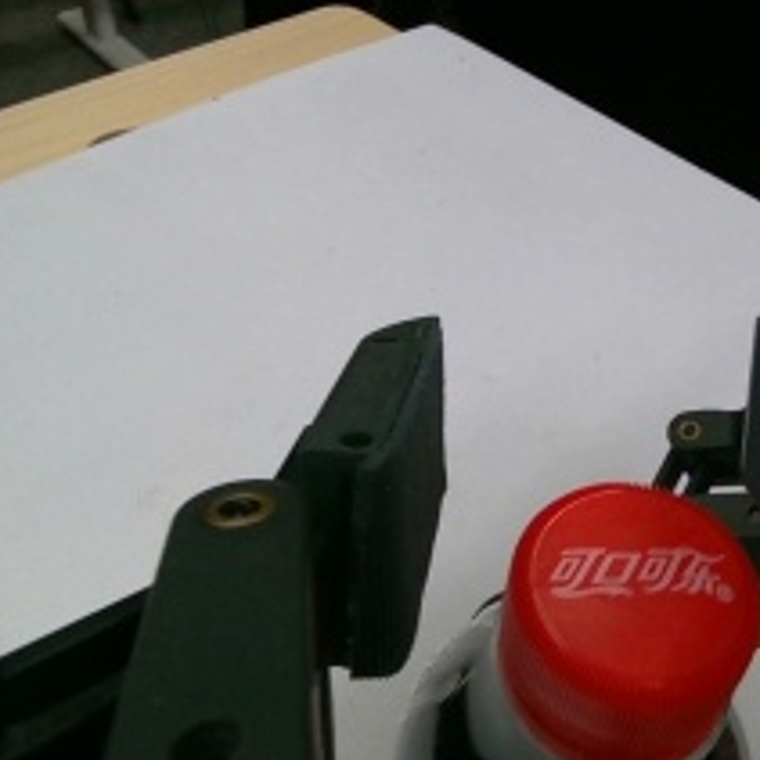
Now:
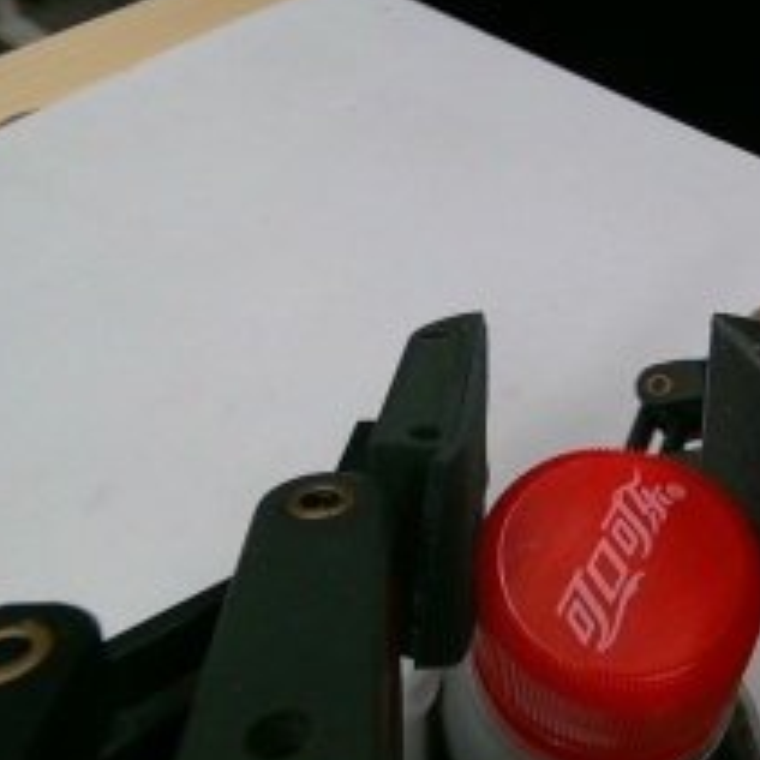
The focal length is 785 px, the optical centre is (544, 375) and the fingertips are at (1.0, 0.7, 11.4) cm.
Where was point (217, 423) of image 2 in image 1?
[267, 438]
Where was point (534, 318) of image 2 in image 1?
[575, 364]
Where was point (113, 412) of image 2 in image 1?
[171, 419]
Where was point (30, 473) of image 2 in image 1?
[91, 468]
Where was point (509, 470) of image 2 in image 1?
[543, 497]
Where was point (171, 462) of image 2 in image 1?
[220, 470]
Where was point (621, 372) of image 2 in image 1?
[655, 417]
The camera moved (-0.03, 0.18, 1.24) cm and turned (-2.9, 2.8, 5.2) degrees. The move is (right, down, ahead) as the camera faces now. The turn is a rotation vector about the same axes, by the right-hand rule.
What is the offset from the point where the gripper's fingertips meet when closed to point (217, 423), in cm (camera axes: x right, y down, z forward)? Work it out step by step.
Match in image 1: (267, 438)
Lens distortion: small
Corrected for the turn = (267, 438) rotated by (2.9, -2.8, -5.2) degrees = (229, 426)
Disparity in x = 229 - 217 = 12 px
Pixels from centre = 229 - 544 = -315 px
Depth = (focal length * move right - pixels from centre * move ahead) / disparity = (785 * (-0.03) - (-315) * 1.24) / 12 = (-23.55 - (-390.6)) / 12 = 367.05 / 12 = 30.6 cm
Right of the camera = (x - centre x) * depth / focal length = (217 - 544) * 30.6 / 785 = -12.7 cm
Down from the camera = (y - centre y) * depth / focal length = (423 - 375) * 30.6 / 785 = 1.9 cm
From the fingertips = (right, down, depth) - fingertips = (-12.7, 1.9, 30.6) - (1.0, 0.7, 11.4) = (-13.7, 1.2, 19.2) cm
If I closed now, would that point be between the fingertips? no
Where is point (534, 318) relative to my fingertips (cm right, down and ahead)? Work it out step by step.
Match in image 1: (575, 364)
Lens distortion: small
Corrected for the turn = (575, 364) rotated by (2.9, -2.8, -5.2) degrees = (534, 323)
Disparity in y = 323 - 318 = 5 px, too small to triangulate
Estimated depth ≈ 37.5 cm
Right of the camera = (x - centre x) * depth / focal length = (534 - 544) * 37.5 / 785 = -0.5 cm
Down from the camera = (y - centre y) * depth / focal length = (318 - 375) * 37.5 / 785 = -2.7 cm
From the fingertips = (right, down, depth) - fingertips = (-0.5, -2.7, 37.5) - (1.0, 0.7, 11.4) = (-1.5, -3.4, 26.1) cm
If I closed now, would that point be between the fingertips? no
